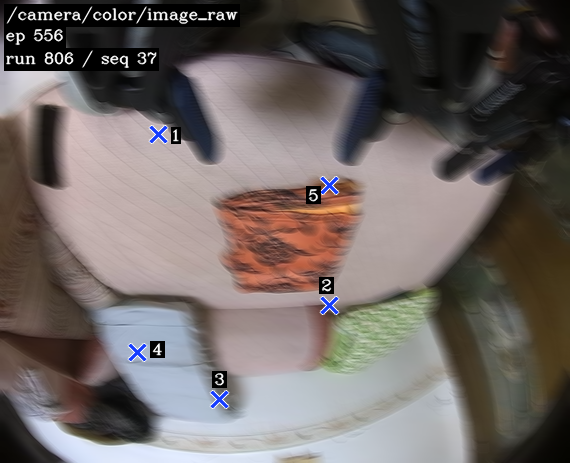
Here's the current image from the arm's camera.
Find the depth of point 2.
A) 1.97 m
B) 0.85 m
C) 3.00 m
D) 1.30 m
B) 0.85 m
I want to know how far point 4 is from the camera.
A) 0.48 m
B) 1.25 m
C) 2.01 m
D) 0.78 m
A) 0.48 m
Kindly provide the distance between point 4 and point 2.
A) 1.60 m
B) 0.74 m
B) 0.74 m
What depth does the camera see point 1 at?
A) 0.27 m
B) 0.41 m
A) 0.27 m
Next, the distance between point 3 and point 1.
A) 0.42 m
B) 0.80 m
B) 0.80 m
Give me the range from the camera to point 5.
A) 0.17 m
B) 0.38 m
B) 0.38 m
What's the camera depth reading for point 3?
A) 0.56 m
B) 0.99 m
A) 0.56 m
